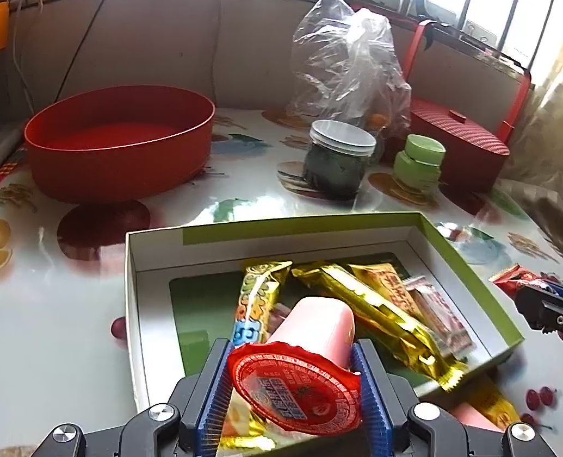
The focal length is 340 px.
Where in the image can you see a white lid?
[344,137]

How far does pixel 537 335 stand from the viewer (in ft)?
0.776

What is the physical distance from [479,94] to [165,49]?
650 millimetres

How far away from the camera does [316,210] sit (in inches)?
12.60

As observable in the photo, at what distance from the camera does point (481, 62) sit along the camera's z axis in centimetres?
58.0

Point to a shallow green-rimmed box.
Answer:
[271,227]

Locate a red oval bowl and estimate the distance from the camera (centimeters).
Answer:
(118, 138), 37.4 centimeters

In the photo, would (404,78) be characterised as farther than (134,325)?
Yes

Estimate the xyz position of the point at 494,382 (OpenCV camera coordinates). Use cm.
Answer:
(15.8, 11.0, 19.2)

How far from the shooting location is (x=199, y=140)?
311 mm

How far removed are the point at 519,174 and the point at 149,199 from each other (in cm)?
84.0

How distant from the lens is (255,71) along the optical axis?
51.0 cm

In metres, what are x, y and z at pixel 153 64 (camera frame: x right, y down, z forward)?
(-0.202, -0.265, 0.462)

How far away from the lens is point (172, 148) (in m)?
0.279

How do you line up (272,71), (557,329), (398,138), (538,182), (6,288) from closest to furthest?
(557,329), (6,288), (398,138), (272,71), (538,182)

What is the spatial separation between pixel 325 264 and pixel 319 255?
0.025 m

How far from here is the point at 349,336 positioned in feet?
0.373

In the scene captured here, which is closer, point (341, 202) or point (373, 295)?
point (373, 295)

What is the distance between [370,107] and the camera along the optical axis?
41.3 cm

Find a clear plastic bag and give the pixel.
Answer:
(347,56)

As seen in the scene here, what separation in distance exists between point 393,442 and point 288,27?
1.850 ft

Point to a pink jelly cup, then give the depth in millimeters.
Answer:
(320,328), 107 millimeters

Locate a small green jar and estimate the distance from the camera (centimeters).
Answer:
[420,162], 37.4 centimeters
